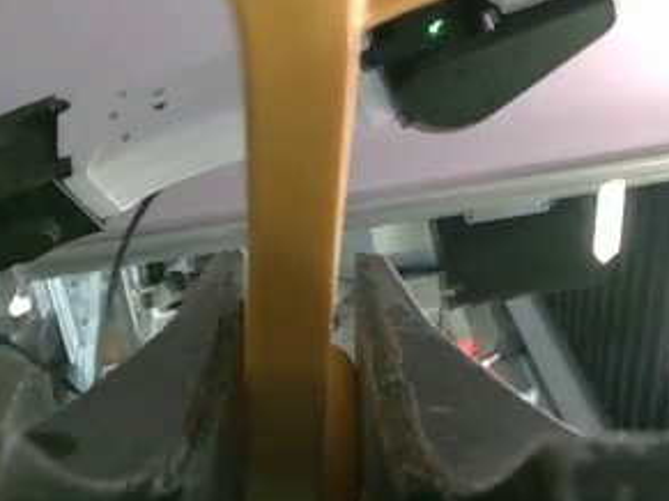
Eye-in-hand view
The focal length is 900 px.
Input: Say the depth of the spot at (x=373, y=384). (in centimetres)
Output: about 9.4 centimetres
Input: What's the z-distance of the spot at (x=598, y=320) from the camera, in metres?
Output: about 4.891 metres
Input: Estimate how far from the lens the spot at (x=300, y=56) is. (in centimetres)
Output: about 8.2 centimetres
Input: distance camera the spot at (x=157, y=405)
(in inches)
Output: about 3.4 inches
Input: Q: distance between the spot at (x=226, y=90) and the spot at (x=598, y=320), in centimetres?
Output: about 464.9 centimetres
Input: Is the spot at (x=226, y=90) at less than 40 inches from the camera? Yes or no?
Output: yes
